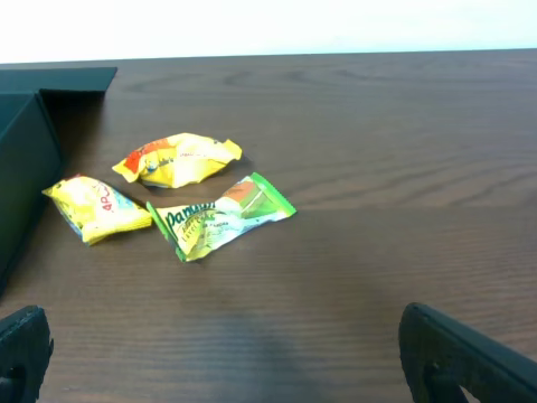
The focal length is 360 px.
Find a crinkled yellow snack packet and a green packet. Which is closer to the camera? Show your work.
Crinkled yellow snack packet: pixel (172, 162), depth ~ 34.0 cm
Green packet: pixel (197, 225), depth ~ 27.9 cm
Depths: 27.9 < 34.0
Closer to the camera: green packet
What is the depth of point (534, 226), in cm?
30.4
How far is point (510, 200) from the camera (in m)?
0.327
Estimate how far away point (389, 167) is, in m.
0.366
